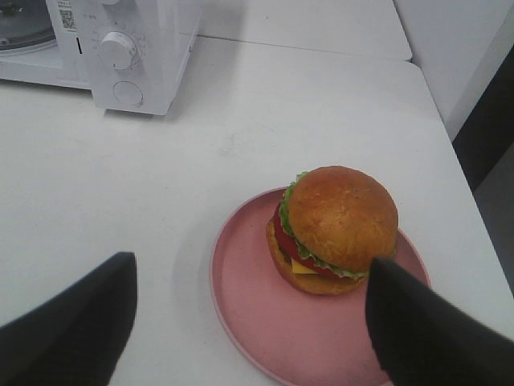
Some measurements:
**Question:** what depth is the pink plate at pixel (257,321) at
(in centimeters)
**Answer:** The pink plate at pixel (257,321) lies at roughly 33.8 centimetres from the camera.

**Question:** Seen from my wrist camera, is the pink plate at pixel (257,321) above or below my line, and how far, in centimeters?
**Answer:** In the gripper's frame, the pink plate at pixel (257,321) sits relative to its pointing line, up or down, at 16.0 centimetres down.

